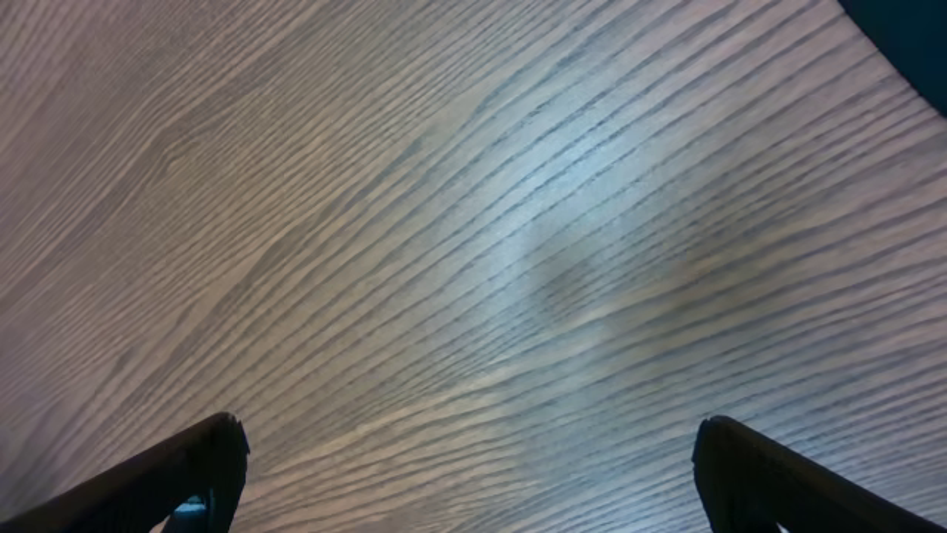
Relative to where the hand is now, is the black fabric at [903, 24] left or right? right
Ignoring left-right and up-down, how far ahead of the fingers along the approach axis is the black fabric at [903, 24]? approx. 13.1 cm
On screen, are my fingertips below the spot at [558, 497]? no
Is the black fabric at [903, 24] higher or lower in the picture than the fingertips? higher
